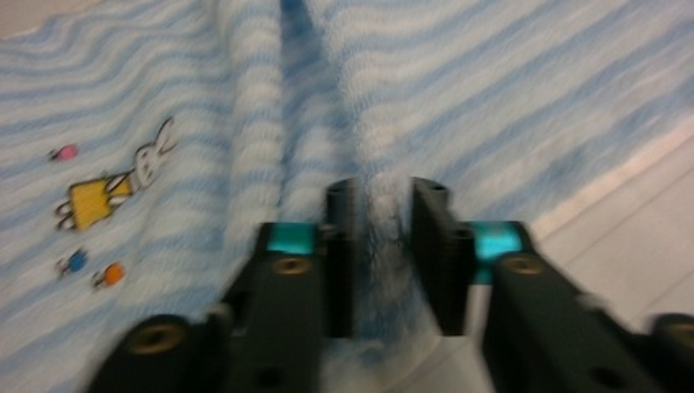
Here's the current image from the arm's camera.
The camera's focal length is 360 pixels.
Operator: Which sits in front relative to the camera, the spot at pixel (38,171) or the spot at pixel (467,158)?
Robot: the spot at pixel (467,158)
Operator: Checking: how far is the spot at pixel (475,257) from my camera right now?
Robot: 0.071 m
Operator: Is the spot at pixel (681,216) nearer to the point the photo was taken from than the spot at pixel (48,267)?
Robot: yes
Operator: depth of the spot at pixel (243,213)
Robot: 0.100 m
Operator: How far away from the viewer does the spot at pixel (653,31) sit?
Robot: 0.134 m
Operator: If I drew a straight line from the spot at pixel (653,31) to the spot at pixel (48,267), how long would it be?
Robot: 0.242 m
